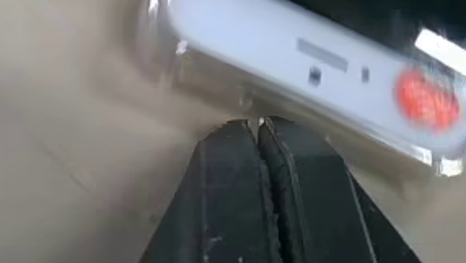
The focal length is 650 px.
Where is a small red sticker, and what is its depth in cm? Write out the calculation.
Location: (430, 105)
Edge pixels: (396, 85), (455, 120)
Apparent size = sqrt((455 - 396)^2 + (120 - 85)^2) = 69 px
Real size: about 1.1 cm
Depth = focal length * real size / apparent size = 650 * 1.1 / 69 = 10.4 cm
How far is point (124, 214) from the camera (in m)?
0.097
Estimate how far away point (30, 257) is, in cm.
8.9
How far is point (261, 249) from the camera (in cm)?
6.4
